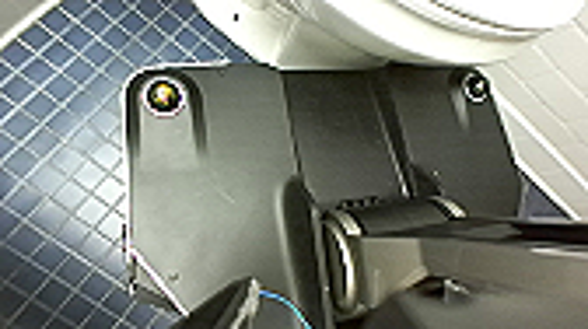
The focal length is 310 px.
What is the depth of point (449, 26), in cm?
38.2
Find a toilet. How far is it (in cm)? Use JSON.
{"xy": [306, 33], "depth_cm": 59.4}
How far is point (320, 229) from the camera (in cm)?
38.8
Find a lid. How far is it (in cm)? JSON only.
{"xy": [512, 15], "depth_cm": 37.5}
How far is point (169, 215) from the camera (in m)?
0.389
